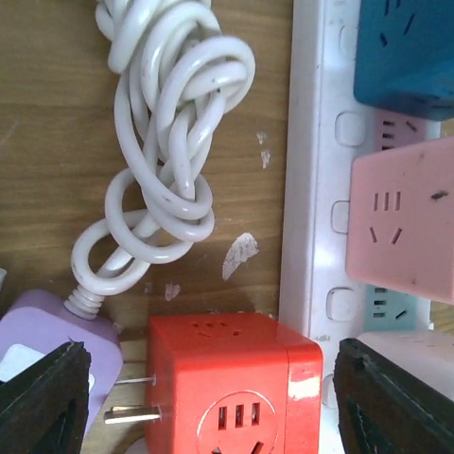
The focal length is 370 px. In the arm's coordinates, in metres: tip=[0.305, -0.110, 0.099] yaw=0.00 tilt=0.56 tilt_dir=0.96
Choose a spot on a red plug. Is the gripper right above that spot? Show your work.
Red plug: pixel (234, 387)
Spot straight below the gripper: (149, 303)
Error right in the picture ≈ 0.018 m
Error up in the picture ≈ -0.020 m
Picture right, in the arm's axes = (cos(yaw), sin(yaw)) = (cos(0.00), sin(0.00)) = (1.000, 0.000)
Picture up, in the arm's axes = (-sin(yaw), cos(yaw)) = (0.000, 1.000)
Move = error right * picture right + error up * picture up = 0.018 * (1.000, 0.000) + (-0.020) * (0.000, 1.000) = (0.018, -0.020) m
New position = tip + move = (0.305, -0.110) + (0.018, -0.020) = (0.323, -0.130) m
Distance to move = sqrt(0.018^2 + (-0.020)^2) = 0.027 m
Lined up (within 0.02 m)? 0.027 >= 0.02, so no
